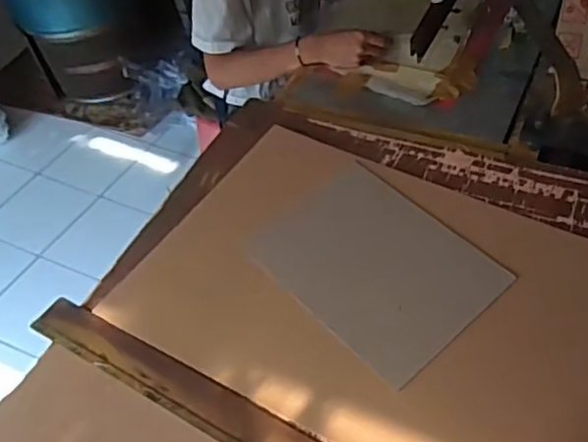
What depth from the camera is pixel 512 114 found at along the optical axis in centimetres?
104.1

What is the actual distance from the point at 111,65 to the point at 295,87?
1775 mm

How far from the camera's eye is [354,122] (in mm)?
1122

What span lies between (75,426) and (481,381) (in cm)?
50.6

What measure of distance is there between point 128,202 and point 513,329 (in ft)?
6.201

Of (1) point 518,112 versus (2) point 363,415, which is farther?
(1) point 518,112

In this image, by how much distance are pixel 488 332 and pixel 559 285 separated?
122 millimetres

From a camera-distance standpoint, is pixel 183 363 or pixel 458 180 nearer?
pixel 183 363

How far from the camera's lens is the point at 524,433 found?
2.176 feet

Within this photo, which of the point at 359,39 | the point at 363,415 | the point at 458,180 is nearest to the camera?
the point at 363,415

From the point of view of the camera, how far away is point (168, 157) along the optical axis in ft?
8.719

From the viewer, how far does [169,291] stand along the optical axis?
0.896 meters

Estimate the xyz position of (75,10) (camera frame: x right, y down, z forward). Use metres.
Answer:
(-0.848, -0.841, 2.734)

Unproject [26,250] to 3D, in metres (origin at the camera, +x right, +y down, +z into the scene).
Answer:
(-0.937, 0.117, 2.425)

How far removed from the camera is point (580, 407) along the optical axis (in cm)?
66.5

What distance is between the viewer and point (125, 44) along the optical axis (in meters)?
2.725

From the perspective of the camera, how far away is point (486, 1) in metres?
1.210

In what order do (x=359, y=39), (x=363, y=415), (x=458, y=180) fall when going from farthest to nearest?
1. (x=359, y=39)
2. (x=458, y=180)
3. (x=363, y=415)

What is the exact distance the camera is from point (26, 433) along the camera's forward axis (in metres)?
0.813

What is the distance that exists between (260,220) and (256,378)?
0.247 m

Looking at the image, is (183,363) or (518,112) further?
(518,112)

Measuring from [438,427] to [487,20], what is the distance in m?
0.860

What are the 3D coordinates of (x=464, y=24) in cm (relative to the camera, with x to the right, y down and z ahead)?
(35.4, -40.3, 122.2)
